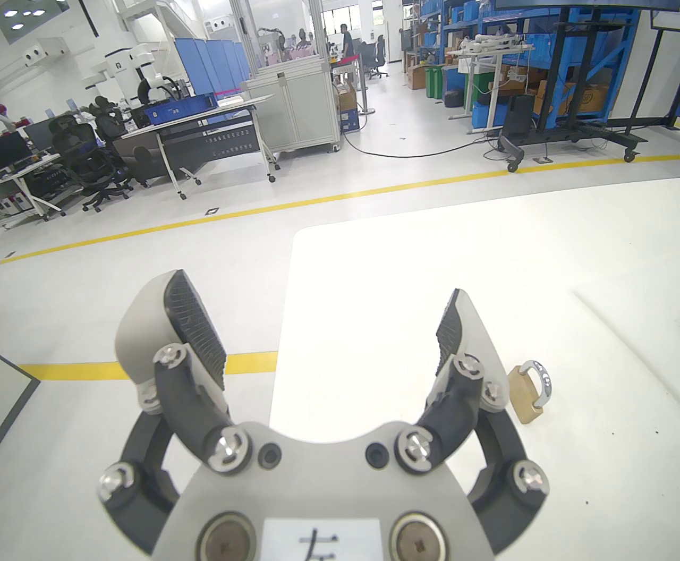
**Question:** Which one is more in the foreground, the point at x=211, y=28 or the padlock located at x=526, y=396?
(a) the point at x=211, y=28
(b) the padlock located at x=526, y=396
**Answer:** (b)

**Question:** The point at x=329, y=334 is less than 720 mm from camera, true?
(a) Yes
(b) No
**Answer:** (a)

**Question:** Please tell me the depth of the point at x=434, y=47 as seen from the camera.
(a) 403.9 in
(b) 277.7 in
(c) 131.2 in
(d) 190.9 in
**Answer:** (d)

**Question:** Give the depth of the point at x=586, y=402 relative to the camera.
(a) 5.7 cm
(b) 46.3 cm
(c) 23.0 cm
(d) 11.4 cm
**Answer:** (c)

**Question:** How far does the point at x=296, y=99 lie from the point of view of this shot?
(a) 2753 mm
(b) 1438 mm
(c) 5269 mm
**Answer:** (a)

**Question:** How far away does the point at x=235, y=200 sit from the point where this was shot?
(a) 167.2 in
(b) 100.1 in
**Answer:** (b)

